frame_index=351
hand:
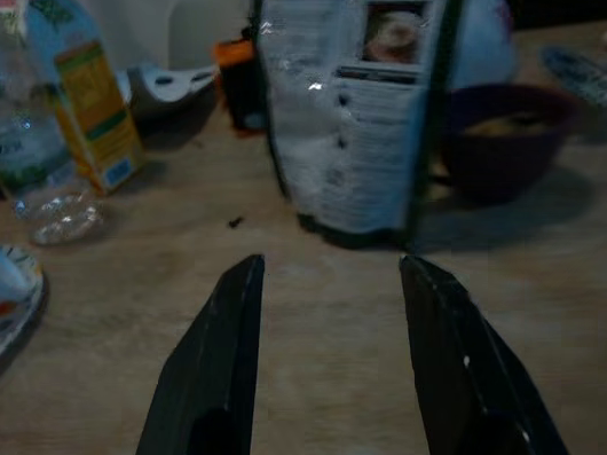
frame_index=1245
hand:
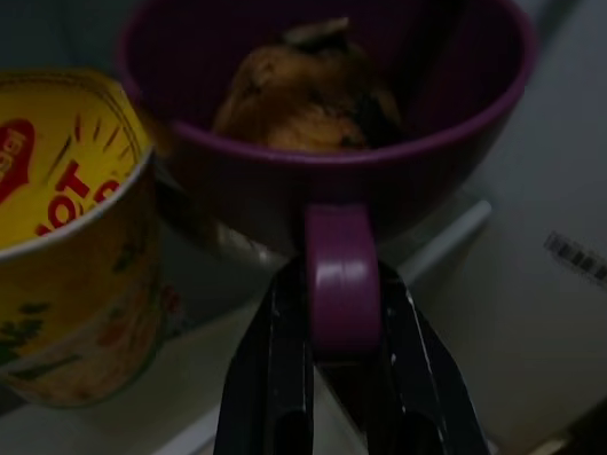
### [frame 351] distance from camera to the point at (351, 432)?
Close to 216 millimetres.

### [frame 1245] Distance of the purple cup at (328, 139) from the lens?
Somewhere near 130 millimetres.

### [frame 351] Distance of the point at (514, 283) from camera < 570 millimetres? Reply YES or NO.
YES

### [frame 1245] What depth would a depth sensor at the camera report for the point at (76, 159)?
It's roughly 161 millimetres from the lens.

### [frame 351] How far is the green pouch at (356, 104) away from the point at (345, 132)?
They're about 19 millimetres apart.

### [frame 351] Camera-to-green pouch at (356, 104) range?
It's 287 millimetres away.

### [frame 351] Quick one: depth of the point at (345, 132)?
It's roughly 297 millimetres from the lens.

